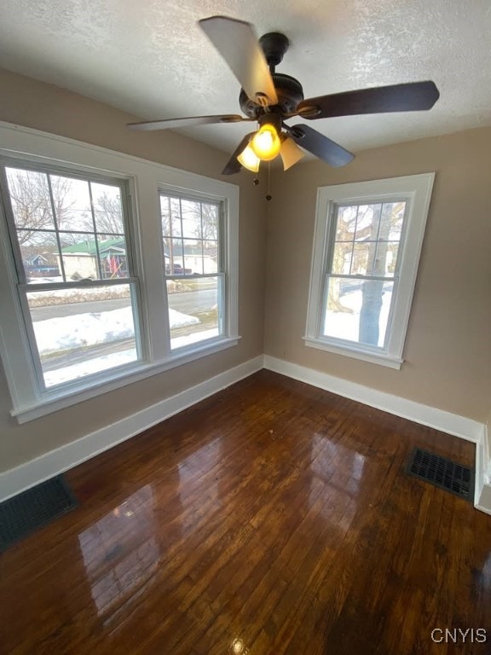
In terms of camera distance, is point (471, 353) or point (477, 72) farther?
point (471, 353)

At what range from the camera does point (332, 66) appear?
1.35 meters

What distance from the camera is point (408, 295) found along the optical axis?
7.88 ft

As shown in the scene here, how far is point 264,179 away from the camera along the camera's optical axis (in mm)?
3043

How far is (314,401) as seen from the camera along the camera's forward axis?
9.46 ft

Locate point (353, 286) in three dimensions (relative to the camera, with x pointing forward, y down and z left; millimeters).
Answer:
(2787, -435, -1135)

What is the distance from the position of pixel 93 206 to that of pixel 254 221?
1704 mm

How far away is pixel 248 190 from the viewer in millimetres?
2877

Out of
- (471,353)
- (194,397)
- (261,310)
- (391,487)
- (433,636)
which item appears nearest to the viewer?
(433,636)

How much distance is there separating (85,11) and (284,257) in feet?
7.92

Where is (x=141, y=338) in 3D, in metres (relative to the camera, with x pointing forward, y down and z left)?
(2.30, 0.09, 0.91)

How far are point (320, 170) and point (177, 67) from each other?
5.72 feet

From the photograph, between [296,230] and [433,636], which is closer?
[433,636]

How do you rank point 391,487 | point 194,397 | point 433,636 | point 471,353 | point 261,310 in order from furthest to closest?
point 261,310 → point 194,397 → point 471,353 → point 391,487 → point 433,636

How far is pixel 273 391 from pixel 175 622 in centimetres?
209

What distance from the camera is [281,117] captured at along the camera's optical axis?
1.15 m

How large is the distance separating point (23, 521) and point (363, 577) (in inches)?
75.5

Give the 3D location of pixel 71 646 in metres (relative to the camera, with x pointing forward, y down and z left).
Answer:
(1.07, 1.29, 0.71)

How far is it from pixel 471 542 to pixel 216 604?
4.72 ft

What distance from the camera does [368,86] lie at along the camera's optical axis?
1.55m

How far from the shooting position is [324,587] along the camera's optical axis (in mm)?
1289

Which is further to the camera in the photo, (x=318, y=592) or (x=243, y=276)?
(x=243, y=276)

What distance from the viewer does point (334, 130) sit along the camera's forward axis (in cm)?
203
